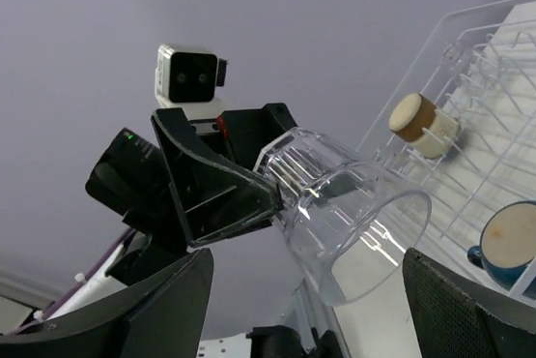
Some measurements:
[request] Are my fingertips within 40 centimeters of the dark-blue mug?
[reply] Yes
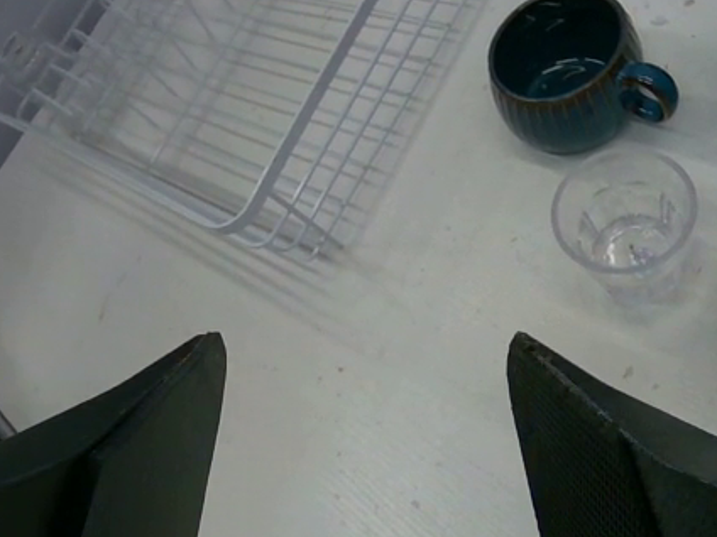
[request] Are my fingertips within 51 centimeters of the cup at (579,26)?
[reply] Yes
